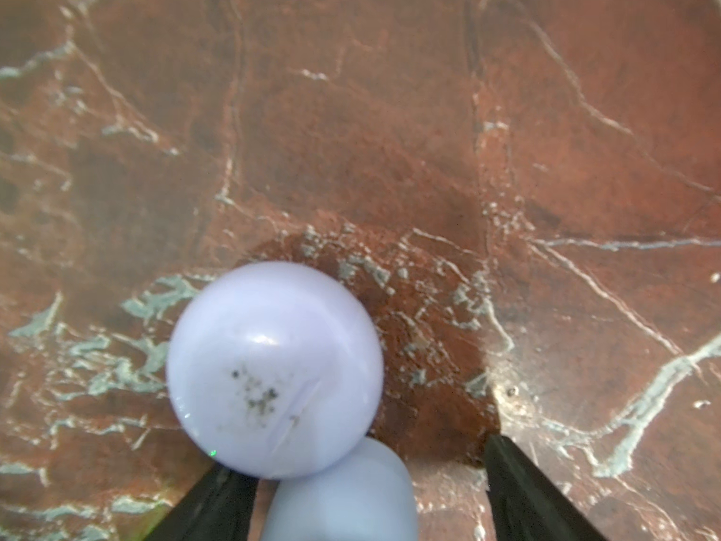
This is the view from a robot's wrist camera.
<question>Is the spot at (631, 79) less than 50 millimeters from the camera?
A. Yes
B. No</question>
<answer>B</answer>
<question>Give an estimate of the distance between the spot at (413, 220) and the spot at (474, 14).
A. 43 millimeters
B. 27 millimeters</question>
<answer>A</answer>
<question>If you stretched a string from the spot at (336, 125) straight to the spot at (123, 233), how long would it be?
A. 59 millimeters
B. 125 millimeters</question>
<answer>A</answer>
